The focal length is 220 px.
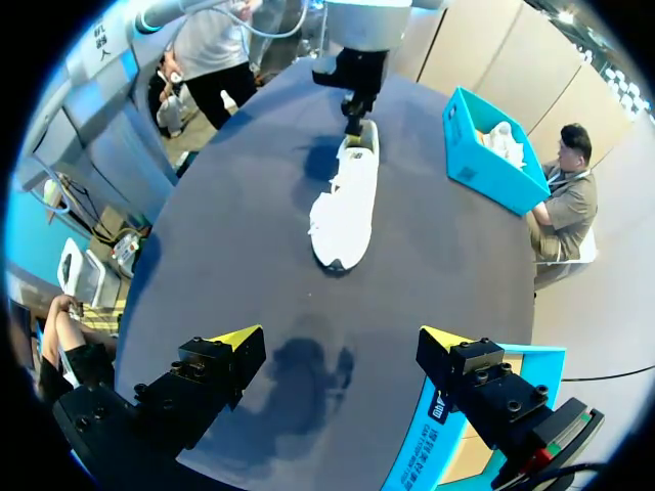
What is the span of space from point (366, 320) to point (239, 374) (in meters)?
0.294

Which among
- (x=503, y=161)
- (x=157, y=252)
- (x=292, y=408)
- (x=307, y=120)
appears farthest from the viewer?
(x=307, y=120)

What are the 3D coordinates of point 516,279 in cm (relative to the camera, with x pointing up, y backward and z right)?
(-7.3, -42.3, 45.1)

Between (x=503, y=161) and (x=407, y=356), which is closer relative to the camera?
(x=407, y=356)

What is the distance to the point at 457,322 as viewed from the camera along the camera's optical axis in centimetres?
36.9

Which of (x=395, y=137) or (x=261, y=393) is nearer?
(x=261, y=393)

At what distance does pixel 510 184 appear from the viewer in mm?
420

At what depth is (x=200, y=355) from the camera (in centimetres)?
6.4

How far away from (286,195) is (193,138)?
1.800 meters

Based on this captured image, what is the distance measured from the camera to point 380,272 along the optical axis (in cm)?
38.5

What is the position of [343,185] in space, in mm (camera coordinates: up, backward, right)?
(107, -340, 1)

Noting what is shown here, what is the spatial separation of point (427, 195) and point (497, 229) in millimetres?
229

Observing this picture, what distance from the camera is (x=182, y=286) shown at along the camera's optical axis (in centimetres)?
32.4

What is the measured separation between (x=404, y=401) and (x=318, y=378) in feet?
0.532

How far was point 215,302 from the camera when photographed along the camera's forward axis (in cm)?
32.7

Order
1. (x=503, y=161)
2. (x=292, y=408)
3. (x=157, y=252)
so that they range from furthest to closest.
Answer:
(x=503, y=161), (x=157, y=252), (x=292, y=408)

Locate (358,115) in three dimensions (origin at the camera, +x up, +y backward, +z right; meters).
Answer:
(0.207, -0.280, 0.025)

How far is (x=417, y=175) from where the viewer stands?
1.572 feet

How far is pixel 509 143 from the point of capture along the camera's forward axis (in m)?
0.467

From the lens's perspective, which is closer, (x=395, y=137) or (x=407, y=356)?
(x=407, y=356)

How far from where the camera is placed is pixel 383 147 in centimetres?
49.7

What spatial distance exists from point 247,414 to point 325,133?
0.638 meters

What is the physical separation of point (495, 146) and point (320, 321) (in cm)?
72.7
